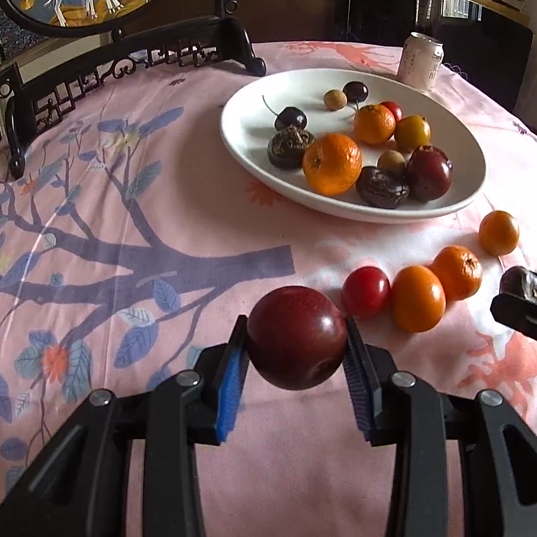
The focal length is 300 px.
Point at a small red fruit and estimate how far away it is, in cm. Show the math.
Position in the image: (366, 287)
Opposite edges: (365, 266), (365, 317)
Size in pixels = 317 - 266 = 51 px
True size ≈ 2.9 cm
Distance from the camera = focal length · true size / size in pixels = 300 · 2.9 / 51 = 17.1 cm
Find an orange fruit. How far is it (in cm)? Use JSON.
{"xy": [417, 289], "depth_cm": 15.7}
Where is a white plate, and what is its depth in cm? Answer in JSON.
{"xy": [246, 120], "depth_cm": 27.0}
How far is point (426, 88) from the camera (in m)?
0.396
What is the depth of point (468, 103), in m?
0.395
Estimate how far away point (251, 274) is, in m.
0.190
